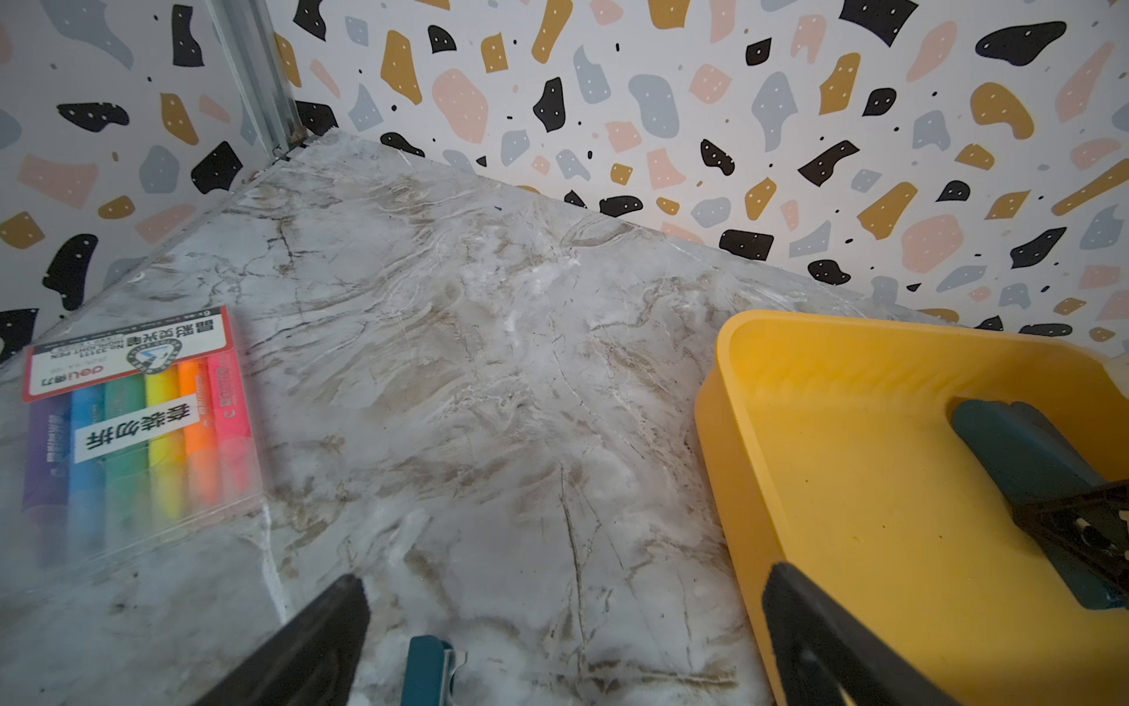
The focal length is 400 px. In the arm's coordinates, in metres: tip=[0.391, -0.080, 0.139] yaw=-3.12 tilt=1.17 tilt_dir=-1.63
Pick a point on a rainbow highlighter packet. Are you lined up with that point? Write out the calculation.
Rainbow highlighter packet: at (143, 457)
Going straight down, the gripper lands at: (508, 656)
Gap right in the image ≈ -0.190 m
Gap up in the image ≈ 0.073 m
Image right, in the arm's axes = (cos(yaw), sin(yaw)) = (cos(-3.12), sin(-3.12)) = (-1.000, -0.022)
Image up, in the arm's axes = (-sin(yaw), cos(yaw)) = (0.022, -1.000)
Move = gap right * image right + gap up * image up = -0.190 * (-1.000, -0.022) + 0.073 * (0.022, -1.000) = (0.192, -0.069) m
Target = tip + move = (0.391, -0.080) + (0.192, -0.069) = (0.583, -0.149) m
Distance to move = sqrt(0.192^2 + (-0.069)^2) = 0.204 m
Lined up (within 0.02 m)? 0.204 >= 0.02, so no
